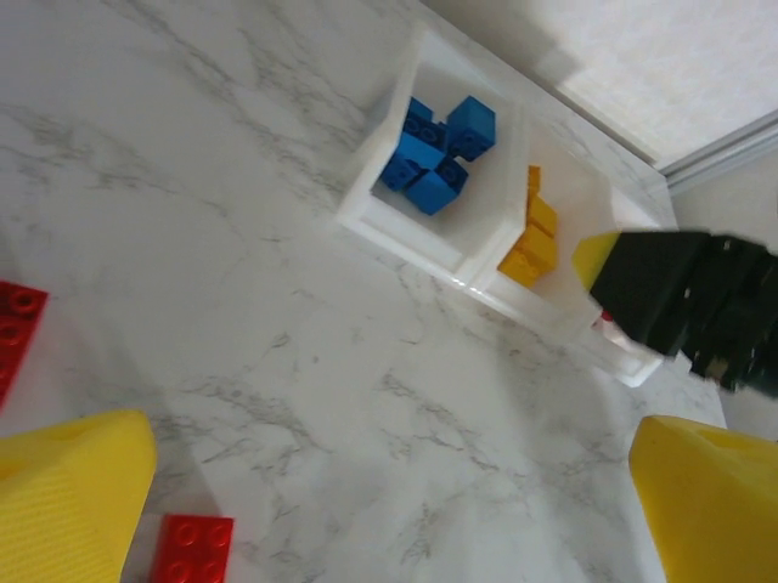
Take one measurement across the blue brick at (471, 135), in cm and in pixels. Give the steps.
Actual size ~ 5.3 cm
Edges: (471, 97), (471, 160)
Apparent size = 160 - 97 = 63 px
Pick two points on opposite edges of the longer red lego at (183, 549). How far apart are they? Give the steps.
Actual size ~ 3.3 cm
Edges: (157, 548), (229, 552)
Apparent size = sqrt((229 - 157)**2 + (552 - 548)**2) = 72 px
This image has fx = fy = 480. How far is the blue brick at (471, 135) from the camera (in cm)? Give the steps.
Depth = focal length * actual size / apparent size = 480 * 5.3 / 63 = 40.4 cm
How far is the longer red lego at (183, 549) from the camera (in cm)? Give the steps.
Depth = focal length * actual size / apparent size = 480 * 3.3 / 72 = 22.0 cm
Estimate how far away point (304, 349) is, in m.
0.32
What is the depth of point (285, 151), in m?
0.36
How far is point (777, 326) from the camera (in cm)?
20.8
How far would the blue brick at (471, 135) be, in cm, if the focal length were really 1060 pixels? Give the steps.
Depth = focal length * actual size / apparent size = 1060 * 5.3 / 63 = 89.2 cm
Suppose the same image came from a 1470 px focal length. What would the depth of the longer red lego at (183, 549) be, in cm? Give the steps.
Depth = focal length * actual size / apparent size = 1470 * 3.3 / 72 = 67.4 cm
